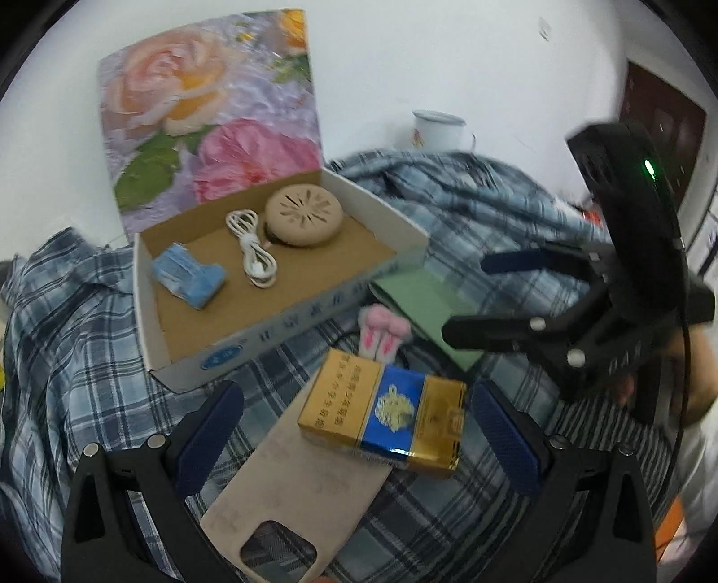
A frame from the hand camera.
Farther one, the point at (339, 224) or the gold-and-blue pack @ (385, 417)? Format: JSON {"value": "point at (339, 224)"}
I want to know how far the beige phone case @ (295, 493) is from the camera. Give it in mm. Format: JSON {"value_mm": 120}
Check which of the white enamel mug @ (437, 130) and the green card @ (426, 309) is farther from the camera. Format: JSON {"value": "white enamel mug"}
